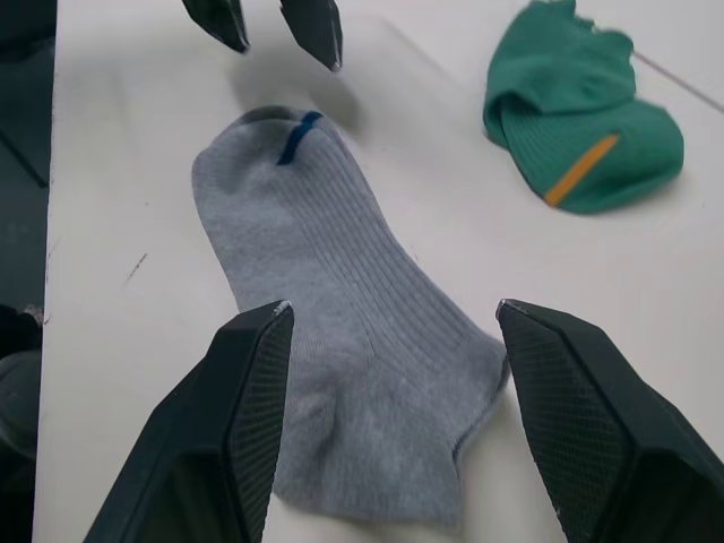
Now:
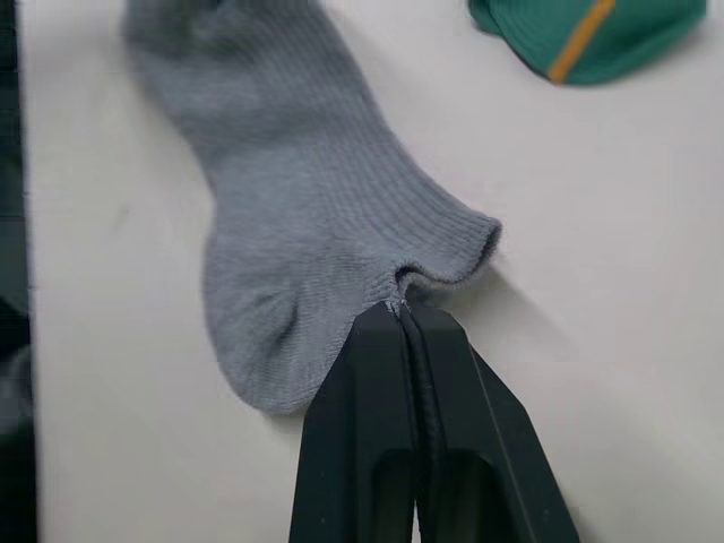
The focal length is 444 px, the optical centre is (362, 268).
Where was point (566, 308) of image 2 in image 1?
hidden
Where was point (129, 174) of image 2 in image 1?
[150, 221]
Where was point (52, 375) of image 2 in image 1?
[51, 413]
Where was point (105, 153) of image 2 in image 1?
[129, 194]
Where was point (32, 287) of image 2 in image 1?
[40, 319]
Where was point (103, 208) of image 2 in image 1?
[121, 250]
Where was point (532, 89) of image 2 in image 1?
[530, 208]
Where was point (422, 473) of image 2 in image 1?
on the gripper
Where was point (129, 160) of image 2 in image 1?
[152, 206]
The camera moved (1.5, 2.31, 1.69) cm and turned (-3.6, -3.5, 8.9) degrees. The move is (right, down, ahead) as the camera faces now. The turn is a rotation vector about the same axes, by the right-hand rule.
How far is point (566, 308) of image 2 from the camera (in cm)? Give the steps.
Match in image 1: hidden, so can't triangulate
Depth ≈ 14.2 cm
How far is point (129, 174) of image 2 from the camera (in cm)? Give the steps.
Match in image 1: (150, 221)
Lens distortion: small
With the camera's turn undone = (150, 221) rotated by (3.6, 3.5, -8.9) degrees = (174, 225)
Disparity in y = 225 - 174 = 51 px
Pixels from centre = 225 - 268 = -43 px
Depth = (focal length · move down - pixels from centre · move ahead) / disparity = (444 · 2.31 - (-43) · 1.69) / 51 = (1025.64 - (-72.67)) / 51 = 1098.31 / 51 = 21.5 cm
